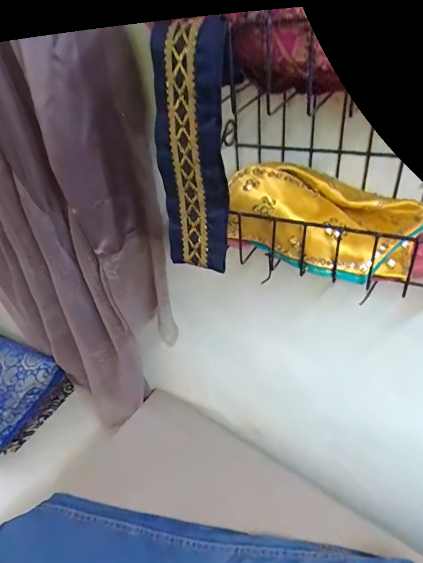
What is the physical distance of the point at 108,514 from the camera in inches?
23.14

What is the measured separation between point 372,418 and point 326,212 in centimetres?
40.4

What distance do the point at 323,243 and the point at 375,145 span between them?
11.5cm

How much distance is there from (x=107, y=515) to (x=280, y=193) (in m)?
0.56

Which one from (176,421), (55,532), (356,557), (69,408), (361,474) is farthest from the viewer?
(69,408)

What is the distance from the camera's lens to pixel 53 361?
0.89 m

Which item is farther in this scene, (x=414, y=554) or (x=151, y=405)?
(x=151, y=405)

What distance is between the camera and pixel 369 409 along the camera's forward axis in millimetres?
579

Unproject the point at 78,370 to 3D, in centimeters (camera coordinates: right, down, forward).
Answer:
(-30.6, 20.5, 88.2)

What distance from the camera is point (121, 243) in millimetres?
486

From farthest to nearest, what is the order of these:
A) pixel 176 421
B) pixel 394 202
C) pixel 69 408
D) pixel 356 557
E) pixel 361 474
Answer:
1. pixel 69 408
2. pixel 176 421
3. pixel 361 474
4. pixel 356 557
5. pixel 394 202

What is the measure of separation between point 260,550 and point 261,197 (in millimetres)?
500

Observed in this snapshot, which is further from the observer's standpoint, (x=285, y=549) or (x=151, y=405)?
(x=151, y=405)

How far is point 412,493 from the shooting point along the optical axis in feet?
1.92

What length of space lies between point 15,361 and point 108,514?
0.46 meters

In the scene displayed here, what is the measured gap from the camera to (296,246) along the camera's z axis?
305 millimetres

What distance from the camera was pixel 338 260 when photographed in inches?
11.62

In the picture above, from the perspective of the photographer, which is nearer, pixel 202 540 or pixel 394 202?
pixel 394 202

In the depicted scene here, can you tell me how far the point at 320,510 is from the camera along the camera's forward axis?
26.19 inches

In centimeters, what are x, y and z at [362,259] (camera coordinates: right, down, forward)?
(11.5, -1.7, 29.3)

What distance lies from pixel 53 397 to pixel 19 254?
43.6cm

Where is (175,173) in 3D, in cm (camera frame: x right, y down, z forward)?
(-2.6, -7.9, 28.1)

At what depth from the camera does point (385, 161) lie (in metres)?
0.34
